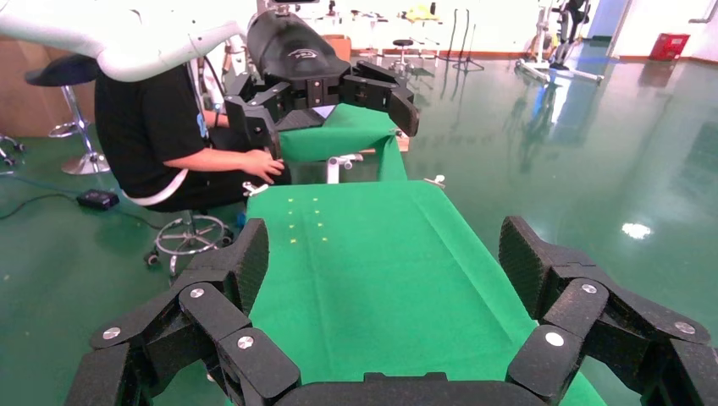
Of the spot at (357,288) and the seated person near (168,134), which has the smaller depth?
Closer: the spot at (357,288)

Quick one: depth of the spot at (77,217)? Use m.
1.823 metres or so.

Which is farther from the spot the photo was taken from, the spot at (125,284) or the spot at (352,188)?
The spot at (125,284) is the more distant one.

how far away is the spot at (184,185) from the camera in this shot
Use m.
Around 1.250 metres.

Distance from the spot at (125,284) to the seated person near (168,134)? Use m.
0.723 metres or so.

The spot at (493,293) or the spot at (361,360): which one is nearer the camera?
Should be the spot at (361,360).

